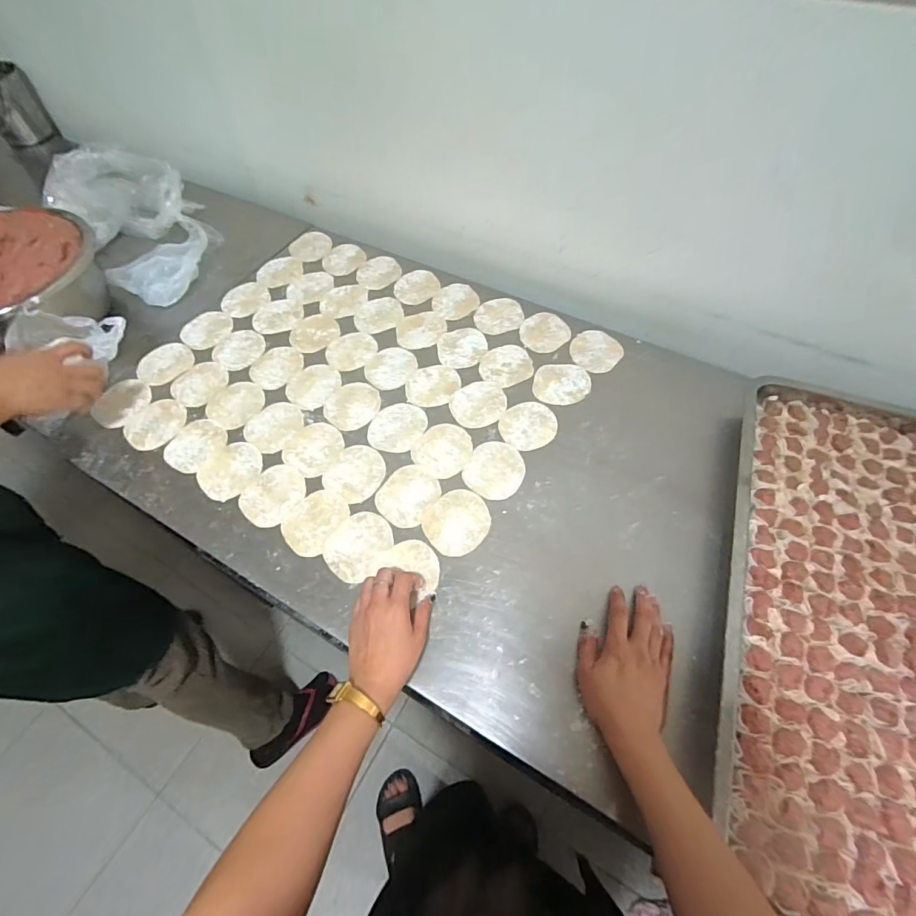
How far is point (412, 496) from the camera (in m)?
0.613
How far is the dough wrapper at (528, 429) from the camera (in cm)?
67.3
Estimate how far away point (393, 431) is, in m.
0.677
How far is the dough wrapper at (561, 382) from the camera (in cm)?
71.1
